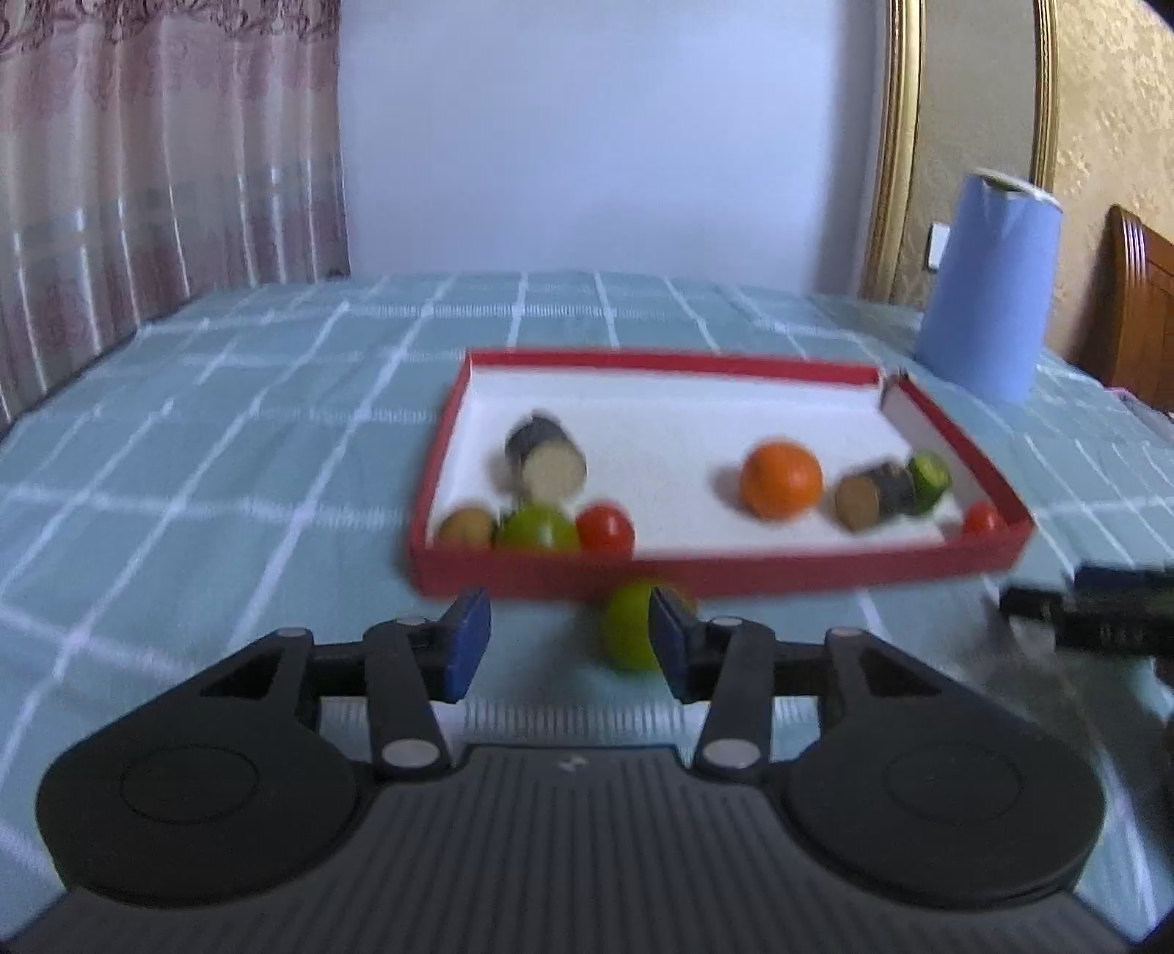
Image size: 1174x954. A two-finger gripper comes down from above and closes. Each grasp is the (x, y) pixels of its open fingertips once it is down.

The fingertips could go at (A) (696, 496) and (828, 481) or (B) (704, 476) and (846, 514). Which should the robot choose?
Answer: A

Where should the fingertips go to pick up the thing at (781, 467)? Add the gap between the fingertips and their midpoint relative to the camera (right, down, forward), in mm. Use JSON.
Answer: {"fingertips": [[703, 500], [830, 485]], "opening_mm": 80, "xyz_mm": [103, 13, 270]}

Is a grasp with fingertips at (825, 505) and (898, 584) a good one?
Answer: No

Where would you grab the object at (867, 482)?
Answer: [[817, 487], [922, 535]]

